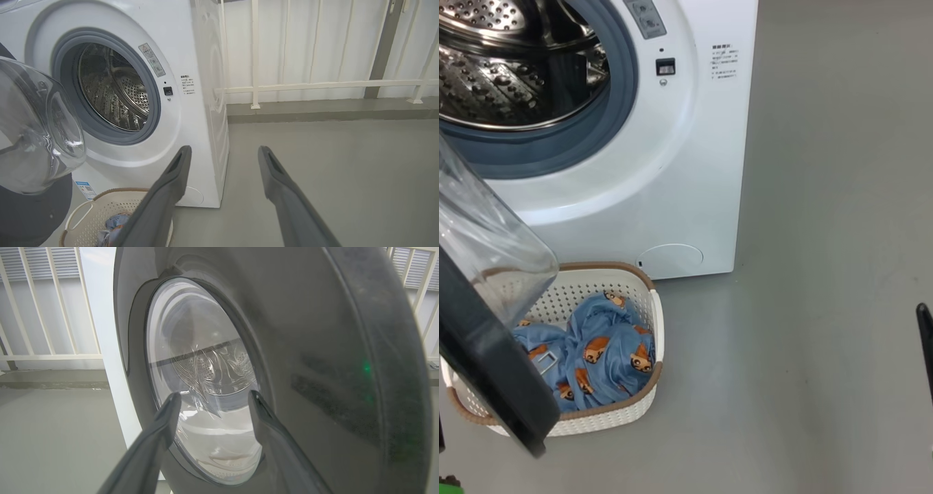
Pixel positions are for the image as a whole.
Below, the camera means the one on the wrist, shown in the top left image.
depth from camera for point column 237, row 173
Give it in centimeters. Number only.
76.7
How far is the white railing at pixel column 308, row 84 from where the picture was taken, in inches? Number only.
43.8
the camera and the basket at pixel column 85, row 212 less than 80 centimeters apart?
yes
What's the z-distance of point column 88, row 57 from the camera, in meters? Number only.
0.540
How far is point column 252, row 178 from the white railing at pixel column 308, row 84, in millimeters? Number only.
764
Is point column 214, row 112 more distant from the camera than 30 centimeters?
yes
